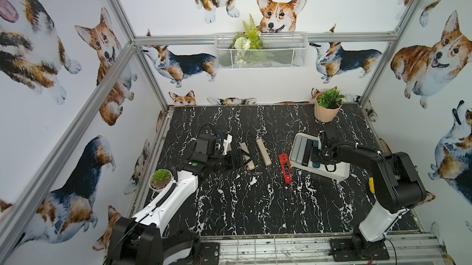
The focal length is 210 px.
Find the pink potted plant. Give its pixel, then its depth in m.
(328, 103), 1.068 m
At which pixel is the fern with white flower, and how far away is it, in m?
(246, 40), 0.840 m
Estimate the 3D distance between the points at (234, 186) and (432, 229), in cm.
80.2
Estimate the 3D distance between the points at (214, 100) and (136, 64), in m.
0.435
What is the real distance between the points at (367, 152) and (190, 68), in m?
0.900
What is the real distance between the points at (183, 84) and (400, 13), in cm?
109.1
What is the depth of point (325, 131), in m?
0.802
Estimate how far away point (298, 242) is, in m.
0.785
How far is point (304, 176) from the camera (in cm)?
95.1
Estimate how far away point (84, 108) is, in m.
0.657
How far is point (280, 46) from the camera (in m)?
0.957
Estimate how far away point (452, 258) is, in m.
0.720
